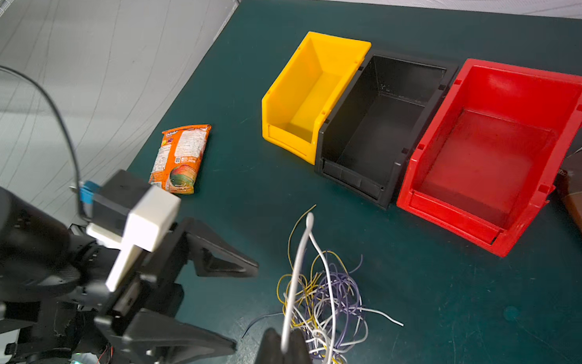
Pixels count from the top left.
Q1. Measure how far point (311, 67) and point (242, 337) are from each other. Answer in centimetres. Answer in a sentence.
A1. Taking depth into account, point (311, 67) and point (242, 337) are 43.3 centimetres apart.

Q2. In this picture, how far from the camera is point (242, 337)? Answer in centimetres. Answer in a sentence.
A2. The camera depth at point (242, 337) is 38.0 centimetres.

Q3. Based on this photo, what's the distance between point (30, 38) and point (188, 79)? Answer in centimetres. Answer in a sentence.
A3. In the real scene, point (30, 38) and point (188, 79) are separated by 32.2 centimetres, point to point.

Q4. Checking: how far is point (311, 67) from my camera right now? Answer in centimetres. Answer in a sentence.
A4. Point (311, 67) is at a depth of 48.7 centimetres.

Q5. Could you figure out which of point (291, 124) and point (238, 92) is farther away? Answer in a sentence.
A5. Between point (291, 124) and point (238, 92), the more distant from the lens is point (238, 92).

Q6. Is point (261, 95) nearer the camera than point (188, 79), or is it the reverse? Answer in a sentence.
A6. For point (261, 95) versus point (188, 79), closer to the camera is point (261, 95).

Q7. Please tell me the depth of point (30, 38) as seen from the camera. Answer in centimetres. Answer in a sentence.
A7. From the lens, point (30, 38) is about 47.9 centimetres away.

